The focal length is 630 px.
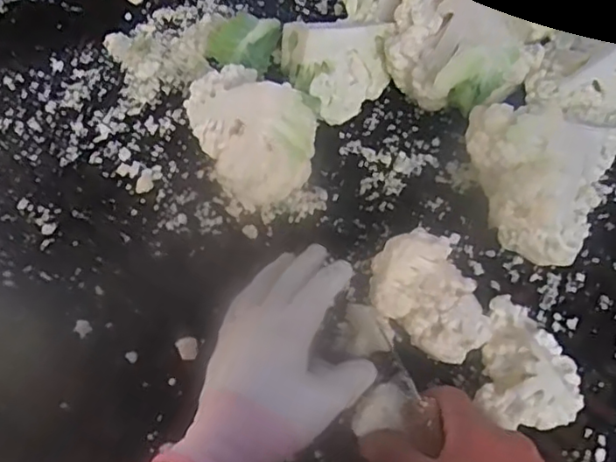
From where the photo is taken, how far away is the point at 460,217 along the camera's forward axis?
0.51 meters

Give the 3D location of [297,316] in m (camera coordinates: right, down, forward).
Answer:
(-0.006, 0.055, 0.405)

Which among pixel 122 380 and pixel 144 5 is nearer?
pixel 122 380

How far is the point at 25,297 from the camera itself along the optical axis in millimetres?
502

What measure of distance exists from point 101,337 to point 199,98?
208mm

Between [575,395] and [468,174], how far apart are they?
19.4 cm

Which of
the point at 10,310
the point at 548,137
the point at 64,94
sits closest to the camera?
the point at 548,137

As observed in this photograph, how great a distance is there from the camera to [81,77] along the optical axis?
2.081 ft

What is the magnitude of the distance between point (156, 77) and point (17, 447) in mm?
355

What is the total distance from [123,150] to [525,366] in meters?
0.39

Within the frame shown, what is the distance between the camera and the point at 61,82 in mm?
634

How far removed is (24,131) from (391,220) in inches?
14.26

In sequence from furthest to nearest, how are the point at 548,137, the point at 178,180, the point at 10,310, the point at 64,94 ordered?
the point at 64,94 → the point at 178,180 → the point at 10,310 → the point at 548,137

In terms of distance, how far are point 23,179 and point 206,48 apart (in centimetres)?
21.4

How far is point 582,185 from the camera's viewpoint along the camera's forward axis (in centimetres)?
46.2

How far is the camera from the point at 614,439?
417mm

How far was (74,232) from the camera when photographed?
0.53 meters

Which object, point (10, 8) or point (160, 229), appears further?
point (10, 8)

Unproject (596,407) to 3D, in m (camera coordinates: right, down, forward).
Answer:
(0.197, 0.120, 0.429)

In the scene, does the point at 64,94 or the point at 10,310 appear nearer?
the point at 10,310

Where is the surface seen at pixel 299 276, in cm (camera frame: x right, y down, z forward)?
(-0.6, 3.1, 42.8)

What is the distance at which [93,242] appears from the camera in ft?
1.72

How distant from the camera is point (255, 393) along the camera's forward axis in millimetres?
365
